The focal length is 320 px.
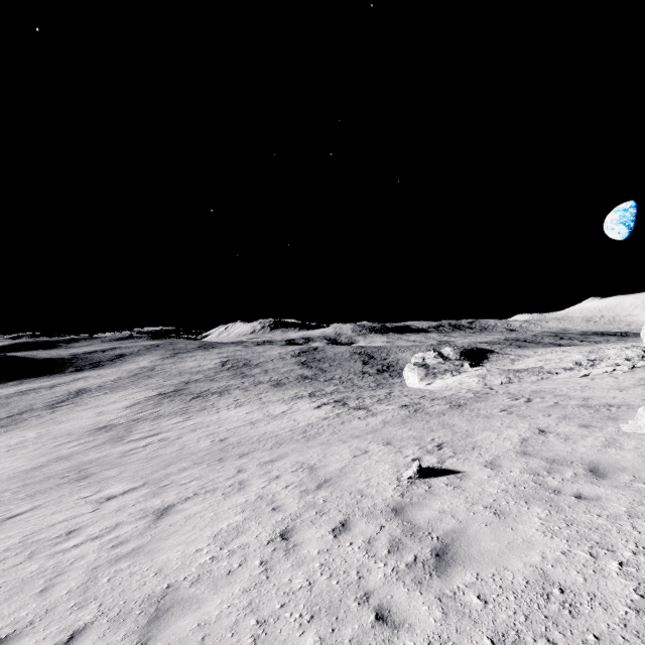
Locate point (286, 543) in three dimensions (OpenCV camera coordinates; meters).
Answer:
(-0.63, 3.92, 5.71)

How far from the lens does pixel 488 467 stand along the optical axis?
301 inches

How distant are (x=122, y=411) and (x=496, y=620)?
48076mm

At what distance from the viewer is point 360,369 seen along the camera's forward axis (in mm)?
66188

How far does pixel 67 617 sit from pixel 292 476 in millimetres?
5623

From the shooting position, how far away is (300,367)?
232 ft

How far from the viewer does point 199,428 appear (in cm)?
2344

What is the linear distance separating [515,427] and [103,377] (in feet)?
286

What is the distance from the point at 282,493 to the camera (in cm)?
827

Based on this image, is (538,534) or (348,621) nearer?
(348,621)

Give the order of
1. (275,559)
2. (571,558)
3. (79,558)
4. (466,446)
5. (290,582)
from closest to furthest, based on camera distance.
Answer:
(571,558), (290,582), (275,559), (79,558), (466,446)

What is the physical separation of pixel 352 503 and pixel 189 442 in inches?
558

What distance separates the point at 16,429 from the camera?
39281 mm

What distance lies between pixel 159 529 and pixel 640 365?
102 ft

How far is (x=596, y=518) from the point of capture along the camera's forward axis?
4.77 meters

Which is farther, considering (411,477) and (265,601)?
(411,477)

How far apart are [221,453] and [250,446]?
4.21ft

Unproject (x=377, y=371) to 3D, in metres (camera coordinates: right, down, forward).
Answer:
(10.83, 9.63, 63.56)

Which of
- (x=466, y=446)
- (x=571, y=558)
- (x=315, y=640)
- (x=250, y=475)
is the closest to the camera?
(x=315, y=640)

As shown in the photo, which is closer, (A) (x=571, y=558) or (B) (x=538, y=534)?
(A) (x=571, y=558)

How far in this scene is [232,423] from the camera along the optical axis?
23.7m

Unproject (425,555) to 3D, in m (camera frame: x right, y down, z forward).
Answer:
(1.49, 3.37, 4.66)

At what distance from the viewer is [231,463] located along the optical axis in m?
12.3
